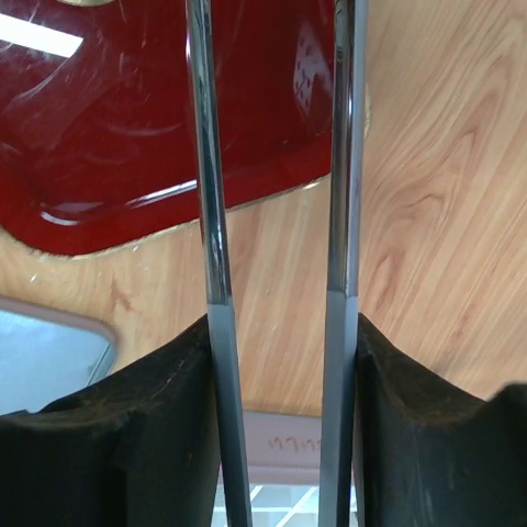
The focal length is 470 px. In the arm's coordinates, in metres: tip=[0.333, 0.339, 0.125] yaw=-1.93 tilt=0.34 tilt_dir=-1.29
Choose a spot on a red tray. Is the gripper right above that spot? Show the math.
Red tray: pixel (38, 85)
Spot straight below the gripper: (288, 317)
Offset right in the image ≈ -0.074 m
Offset up in the image ≈ 0.047 m
Image right, in the arm's axes = (cos(yaw), sin(yaw)) = (cos(-1.93), sin(-1.93)) = (-0.352, -0.936)
Image up, in the arm's axes = (-sin(yaw), cos(yaw)) = (0.936, -0.352)
Move = offset right × image right + offset up × image up = -0.074 × (-0.352, -0.936) + 0.047 × (0.936, -0.352) = (0.070, 0.053) m
Target = tip + move = (0.333, 0.339) + (0.070, 0.053) = (0.403, 0.392) m
Length of the move = √(0.070² + 0.053²) = 0.088 m
Lined up (within 0.02 m)? 0.088 ≥ 0.02, so no
